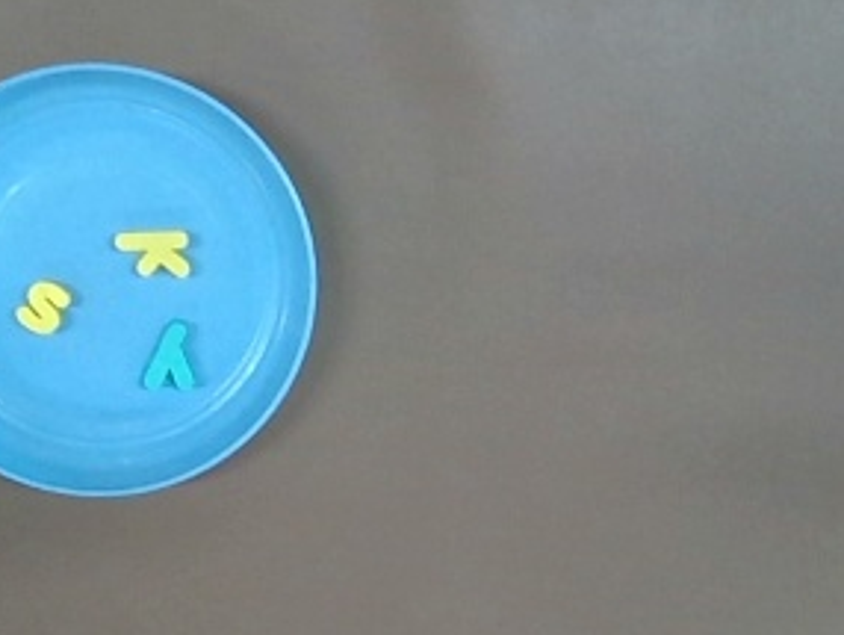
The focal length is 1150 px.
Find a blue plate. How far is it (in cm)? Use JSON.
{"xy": [90, 358], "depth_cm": 54.3}
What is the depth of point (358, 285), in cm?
55.4
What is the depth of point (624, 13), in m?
0.547
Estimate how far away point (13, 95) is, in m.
0.511
